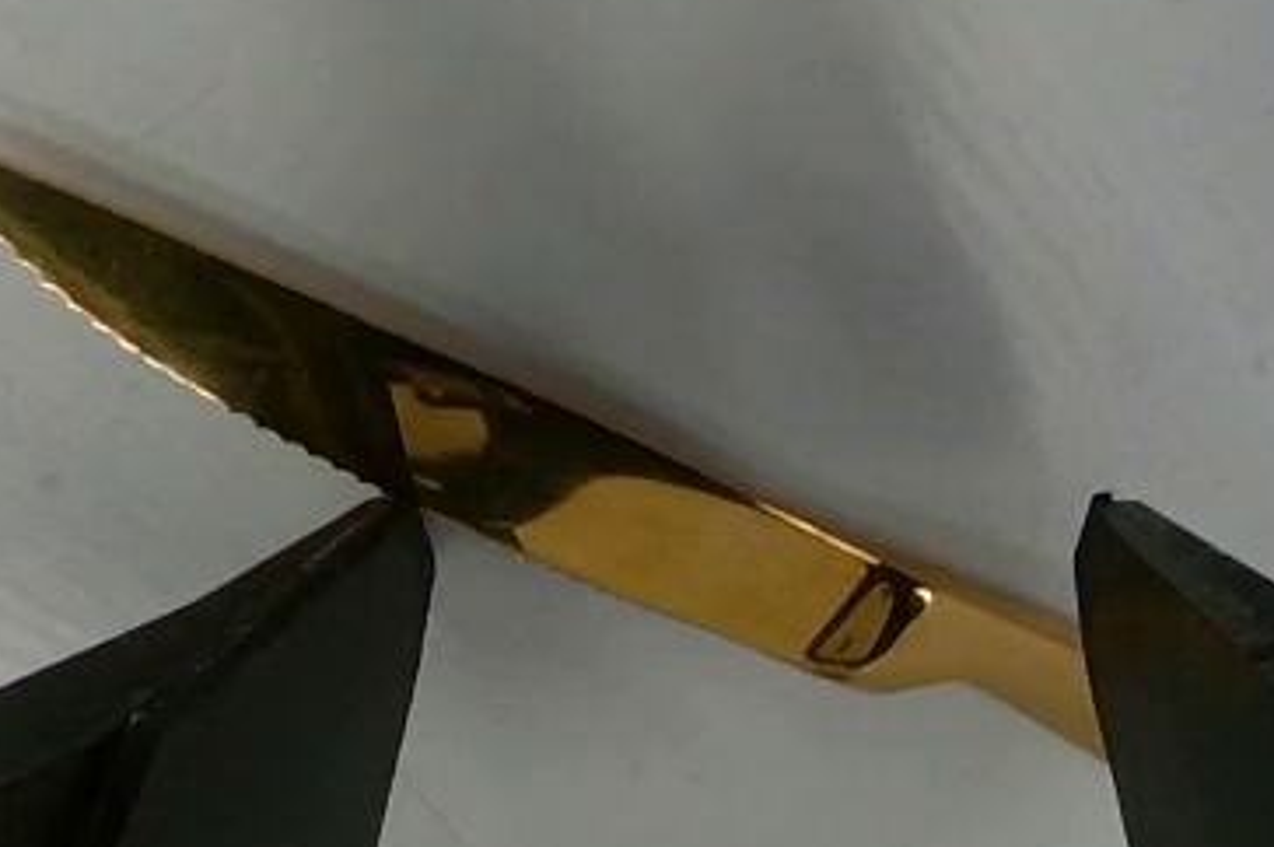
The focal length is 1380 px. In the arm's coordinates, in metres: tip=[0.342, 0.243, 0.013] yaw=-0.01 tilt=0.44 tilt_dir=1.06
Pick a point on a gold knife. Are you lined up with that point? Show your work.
Gold knife: pixel (512, 463)
Spot straight below the gripper: (730, 490)
Gap right in the picture: about -0.023 m
Gap up in the picture: about 0.007 m
Picture right, in the arm's axes = (cos(yaw), sin(yaw)) = (cos(-0.01), sin(-0.01)) = (1.000, -0.010)
Picture up, in the arm's axes = (-sin(yaw), cos(yaw)) = (0.010, 1.000)
Move = gap right * picture right + gap up * picture up = -0.023 * (1.000, -0.010) + 0.007 * (0.010, 1.000) = (-0.023, 0.007) m
New position = tip + move = (0.342, 0.243) + (-0.023, 0.007) = (0.319, 0.250) m
Length of the move = sqrt((-0.023)^2 + 0.007^2) = 0.024 m
Lined up (within 0.02 m)? 0.024 >= 0.02, so no
